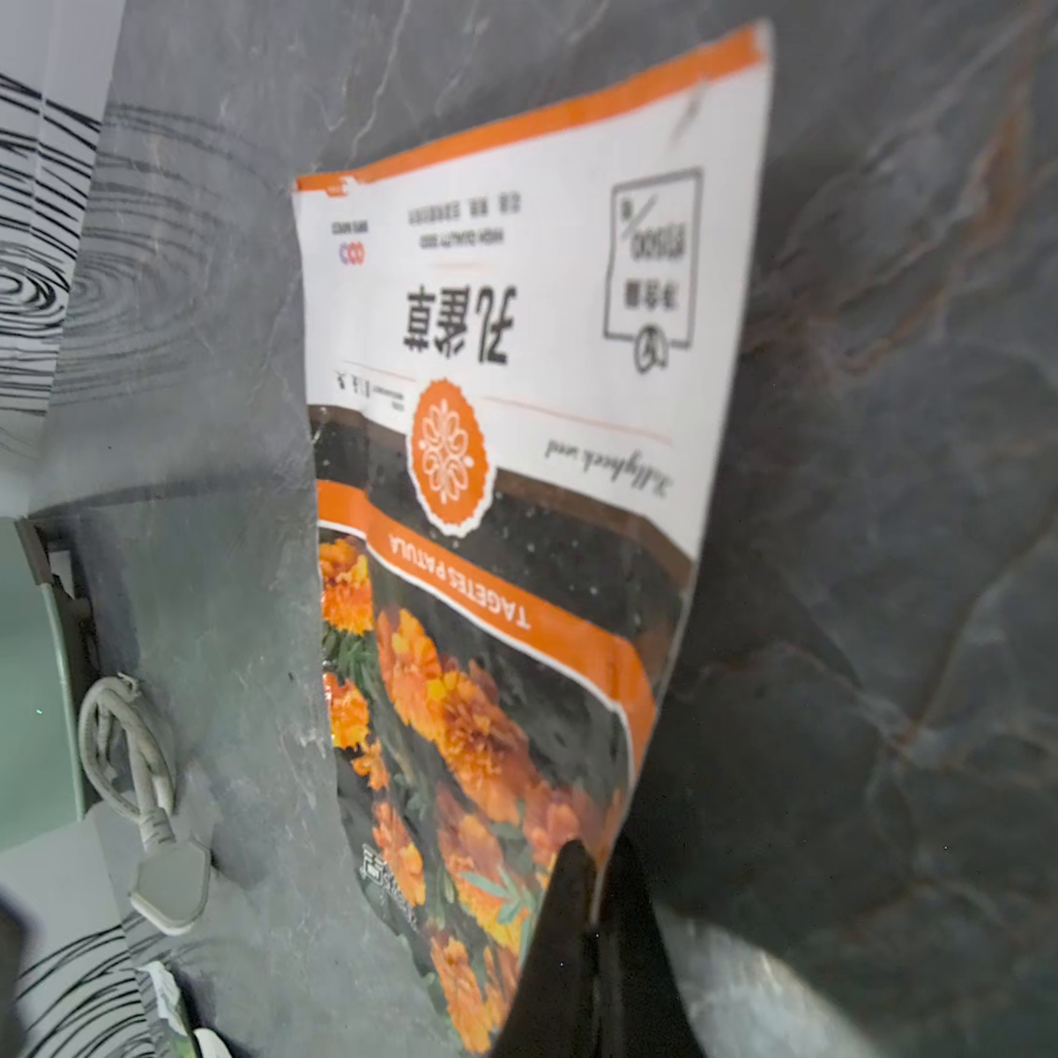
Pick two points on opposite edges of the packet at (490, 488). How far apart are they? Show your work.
True size ≈ 17.8 cm
Edge pixels: (428, 987), (537, 111)
Size in pixels = √((537 − 428)² + (987 − 111)²) = 883 px
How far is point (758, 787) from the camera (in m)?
0.080
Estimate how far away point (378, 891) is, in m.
0.161
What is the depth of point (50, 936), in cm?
59.7
